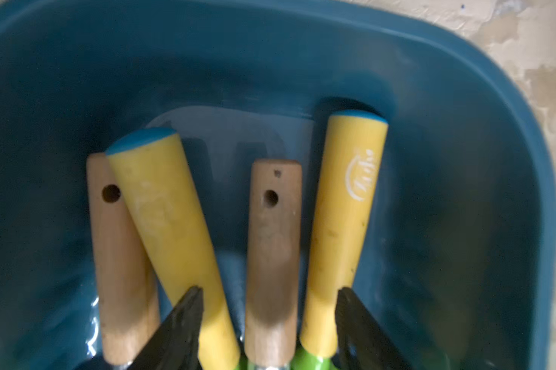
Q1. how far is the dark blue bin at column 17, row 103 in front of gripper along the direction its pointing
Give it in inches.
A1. around 0.2 inches

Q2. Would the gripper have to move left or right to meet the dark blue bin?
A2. left

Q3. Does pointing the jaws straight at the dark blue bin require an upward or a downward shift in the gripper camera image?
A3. up

